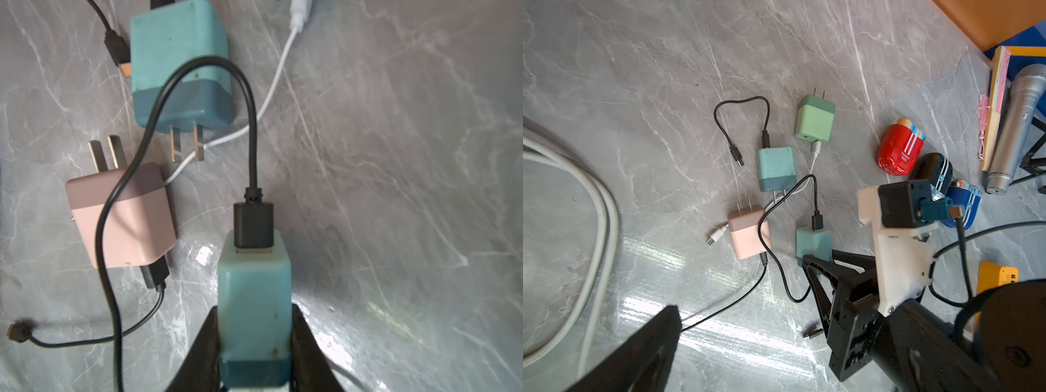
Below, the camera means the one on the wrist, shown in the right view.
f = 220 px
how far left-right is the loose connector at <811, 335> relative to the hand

1.2 inches right.

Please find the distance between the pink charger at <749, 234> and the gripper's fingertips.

Approx. 5.8 inches.

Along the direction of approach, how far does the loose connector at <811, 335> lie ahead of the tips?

Approx. 4.5 inches.

